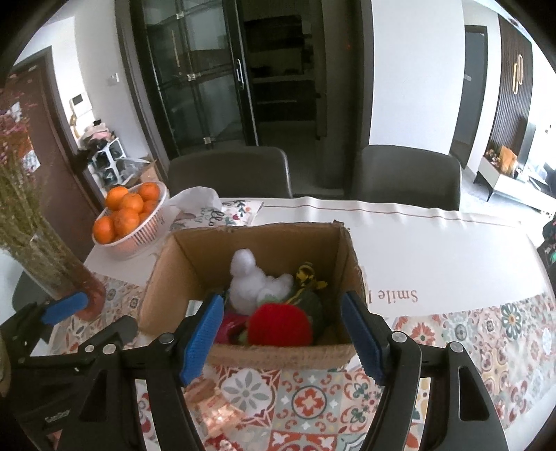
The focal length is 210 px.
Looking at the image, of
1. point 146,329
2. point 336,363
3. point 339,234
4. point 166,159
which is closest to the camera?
point 146,329

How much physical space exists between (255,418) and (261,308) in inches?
7.09

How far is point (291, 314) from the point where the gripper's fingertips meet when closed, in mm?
98

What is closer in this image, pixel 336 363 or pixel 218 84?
pixel 336 363

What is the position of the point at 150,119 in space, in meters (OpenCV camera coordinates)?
(-0.982, -0.896, 1.203)

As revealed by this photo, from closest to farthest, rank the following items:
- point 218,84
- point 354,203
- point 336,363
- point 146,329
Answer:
point 146,329 → point 336,363 → point 354,203 → point 218,84

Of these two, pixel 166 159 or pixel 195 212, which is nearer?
pixel 195 212

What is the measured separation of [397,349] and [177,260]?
11.30 inches

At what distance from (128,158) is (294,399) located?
1855 mm

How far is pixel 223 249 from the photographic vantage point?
0.291 metres

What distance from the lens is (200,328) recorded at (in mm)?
85

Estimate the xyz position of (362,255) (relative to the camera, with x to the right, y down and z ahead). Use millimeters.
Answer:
(160, 32, 401)

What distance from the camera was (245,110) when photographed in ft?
3.889

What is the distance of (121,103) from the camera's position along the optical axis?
40.57 inches

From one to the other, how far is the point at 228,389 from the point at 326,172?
1617mm

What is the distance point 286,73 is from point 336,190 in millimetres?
2032

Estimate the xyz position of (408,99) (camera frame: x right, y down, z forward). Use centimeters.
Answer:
(72.3, -79.7, 86.4)

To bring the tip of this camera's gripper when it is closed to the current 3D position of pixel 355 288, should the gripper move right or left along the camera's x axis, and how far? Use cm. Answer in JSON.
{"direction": "right", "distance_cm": 7.6}

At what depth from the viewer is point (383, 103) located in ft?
3.036

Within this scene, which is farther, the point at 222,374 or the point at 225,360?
the point at 222,374

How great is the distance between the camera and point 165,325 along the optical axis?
229mm

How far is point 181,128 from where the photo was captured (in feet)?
4.371

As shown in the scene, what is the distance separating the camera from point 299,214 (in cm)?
49.3

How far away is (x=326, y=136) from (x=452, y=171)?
1.087 metres

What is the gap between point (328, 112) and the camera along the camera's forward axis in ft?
4.095

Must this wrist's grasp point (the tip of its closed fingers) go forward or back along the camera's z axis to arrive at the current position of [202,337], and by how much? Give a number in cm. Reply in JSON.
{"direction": "back", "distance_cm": 4.5}

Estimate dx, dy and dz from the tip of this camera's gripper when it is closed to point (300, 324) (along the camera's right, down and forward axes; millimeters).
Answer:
(19, 53, 81)
